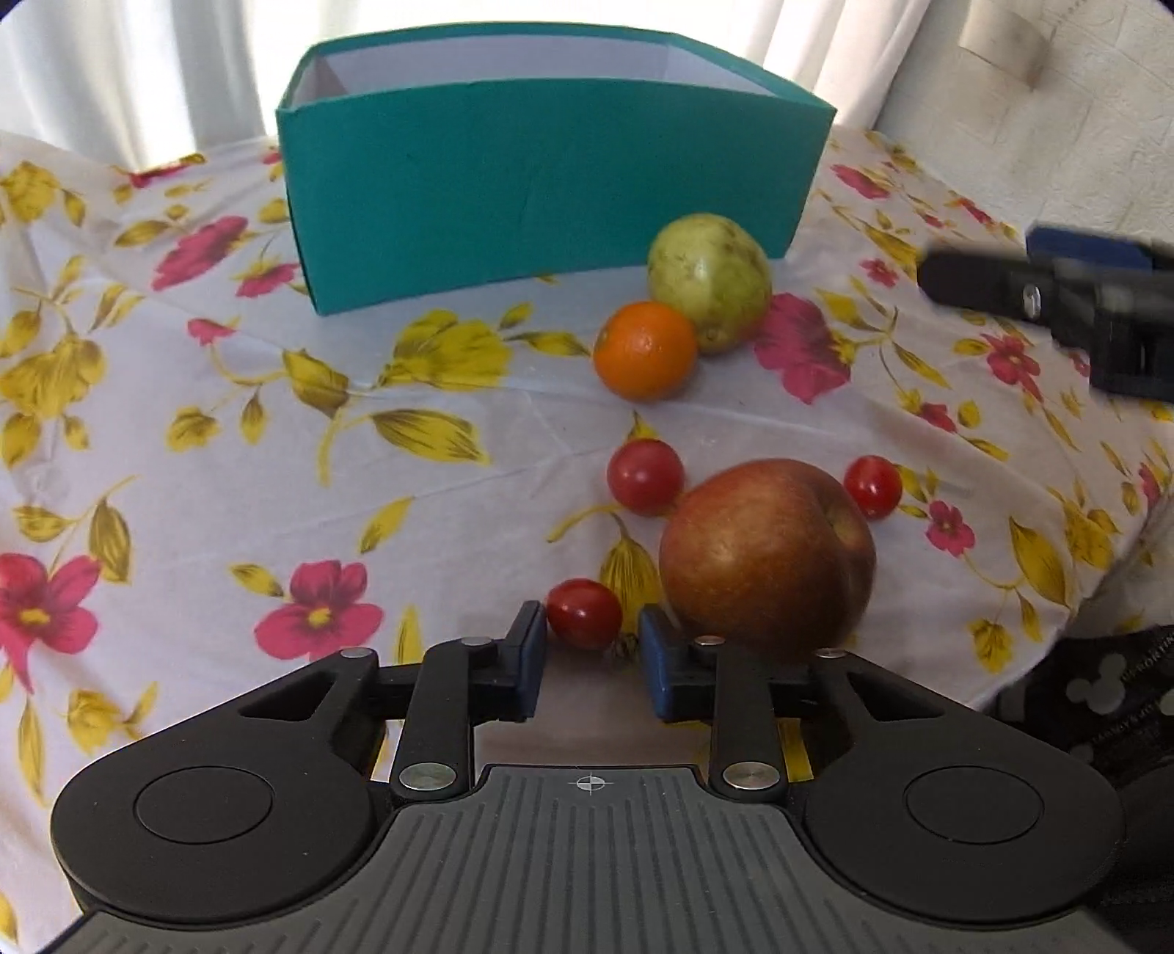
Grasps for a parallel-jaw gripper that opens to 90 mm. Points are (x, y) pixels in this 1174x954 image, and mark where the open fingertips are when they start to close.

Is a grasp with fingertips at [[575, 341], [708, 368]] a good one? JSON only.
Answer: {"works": true}

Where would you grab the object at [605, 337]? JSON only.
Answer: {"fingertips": [[550, 353], [727, 395]]}

